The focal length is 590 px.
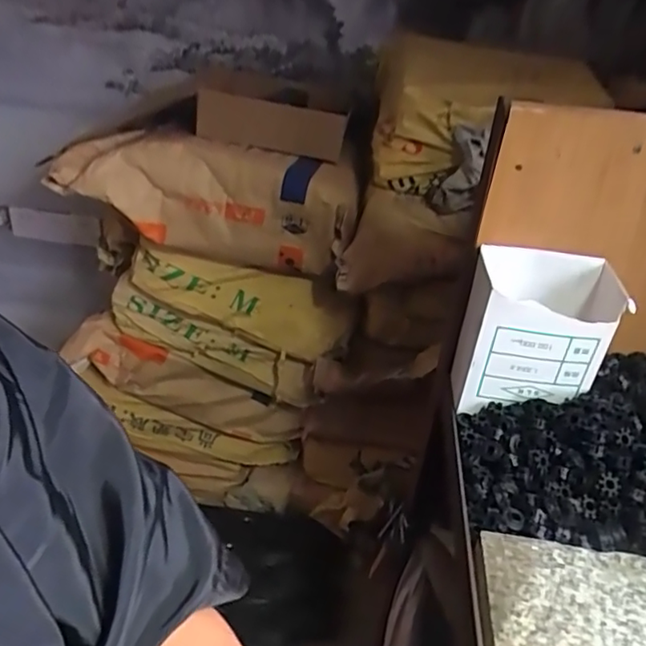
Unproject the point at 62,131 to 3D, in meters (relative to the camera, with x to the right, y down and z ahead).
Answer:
(-0.726, -0.536, 1.635)

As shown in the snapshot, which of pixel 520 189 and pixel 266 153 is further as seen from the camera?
pixel 266 153

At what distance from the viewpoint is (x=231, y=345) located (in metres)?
1.218

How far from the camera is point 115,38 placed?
4.762 feet

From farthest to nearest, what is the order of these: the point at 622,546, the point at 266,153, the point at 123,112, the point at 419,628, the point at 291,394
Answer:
the point at 123,112 → the point at 291,394 → the point at 266,153 → the point at 419,628 → the point at 622,546

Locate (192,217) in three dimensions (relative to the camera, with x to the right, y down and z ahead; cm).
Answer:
(-23.2, -18.7, 104.2)

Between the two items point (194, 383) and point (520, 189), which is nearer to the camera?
point (520, 189)

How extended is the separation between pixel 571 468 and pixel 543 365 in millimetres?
97

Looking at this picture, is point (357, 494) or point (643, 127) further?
point (357, 494)

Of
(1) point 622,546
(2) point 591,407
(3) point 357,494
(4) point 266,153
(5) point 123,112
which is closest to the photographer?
(1) point 622,546

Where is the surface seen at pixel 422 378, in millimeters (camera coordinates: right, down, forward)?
(197, 110, 1155)

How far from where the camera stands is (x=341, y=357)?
3.836ft

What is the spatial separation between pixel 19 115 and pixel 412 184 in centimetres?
120.7

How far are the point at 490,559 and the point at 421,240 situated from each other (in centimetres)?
71.0

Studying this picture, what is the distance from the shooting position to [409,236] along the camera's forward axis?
1.066 m

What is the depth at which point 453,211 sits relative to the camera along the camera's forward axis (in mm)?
1036

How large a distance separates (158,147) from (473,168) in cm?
54.1

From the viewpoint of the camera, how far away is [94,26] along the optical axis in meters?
1.460

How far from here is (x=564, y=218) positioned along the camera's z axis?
1.816 feet

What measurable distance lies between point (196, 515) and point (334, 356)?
833mm

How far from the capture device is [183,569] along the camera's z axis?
0.298m

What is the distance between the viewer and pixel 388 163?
1054mm

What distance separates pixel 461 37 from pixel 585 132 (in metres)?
0.930
